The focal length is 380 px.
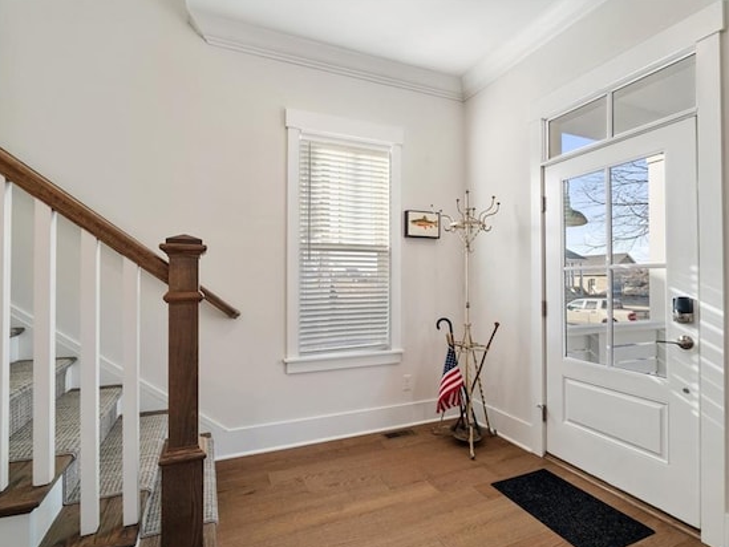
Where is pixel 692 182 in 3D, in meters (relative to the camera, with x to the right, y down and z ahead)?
(1.60, -0.44, 1.80)

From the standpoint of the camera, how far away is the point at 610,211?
2.21m

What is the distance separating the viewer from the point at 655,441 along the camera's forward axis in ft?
6.42

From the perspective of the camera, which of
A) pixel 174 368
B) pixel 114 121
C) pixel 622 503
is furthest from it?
pixel 114 121

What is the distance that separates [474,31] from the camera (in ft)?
8.94

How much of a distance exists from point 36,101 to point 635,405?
3924 millimetres

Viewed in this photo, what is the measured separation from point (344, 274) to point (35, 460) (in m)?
2.06

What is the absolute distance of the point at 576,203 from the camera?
2421mm

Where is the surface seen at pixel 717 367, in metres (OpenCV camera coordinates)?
(1.62, 0.43, 1.70)

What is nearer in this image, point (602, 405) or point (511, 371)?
point (602, 405)

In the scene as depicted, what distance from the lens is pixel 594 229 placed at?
2.32m

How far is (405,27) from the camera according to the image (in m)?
2.69

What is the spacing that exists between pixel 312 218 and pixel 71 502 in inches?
81.4

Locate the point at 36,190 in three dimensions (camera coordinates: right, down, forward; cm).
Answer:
(-106, -27, 123)

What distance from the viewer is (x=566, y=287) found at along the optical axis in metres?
2.48

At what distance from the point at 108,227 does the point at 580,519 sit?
98.6 inches

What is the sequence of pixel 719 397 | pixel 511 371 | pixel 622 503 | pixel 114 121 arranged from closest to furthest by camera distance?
pixel 719 397 < pixel 622 503 < pixel 114 121 < pixel 511 371

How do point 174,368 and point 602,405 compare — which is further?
point 602,405

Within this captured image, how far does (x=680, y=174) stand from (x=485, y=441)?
214 centimetres

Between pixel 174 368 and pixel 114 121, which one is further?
pixel 114 121

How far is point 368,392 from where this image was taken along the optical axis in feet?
9.94

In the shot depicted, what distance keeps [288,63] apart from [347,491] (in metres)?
2.96

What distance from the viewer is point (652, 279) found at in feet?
6.56
